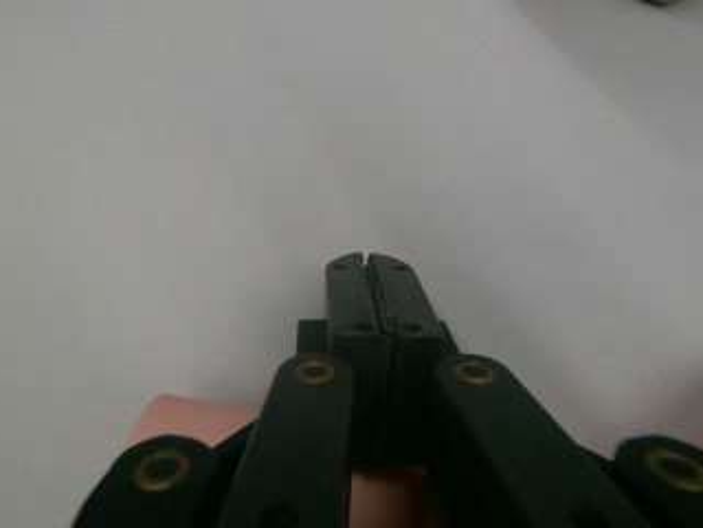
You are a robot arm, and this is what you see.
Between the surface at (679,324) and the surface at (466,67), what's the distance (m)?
Roughly 0.089 meters.

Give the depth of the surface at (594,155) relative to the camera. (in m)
Roughly 0.136 meters.

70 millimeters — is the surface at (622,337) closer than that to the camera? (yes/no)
No.

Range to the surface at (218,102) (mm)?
Roughly 130 millimeters.

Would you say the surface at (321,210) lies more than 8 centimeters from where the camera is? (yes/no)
Yes.

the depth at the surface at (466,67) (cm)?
Roughly 14.2 centimeters.

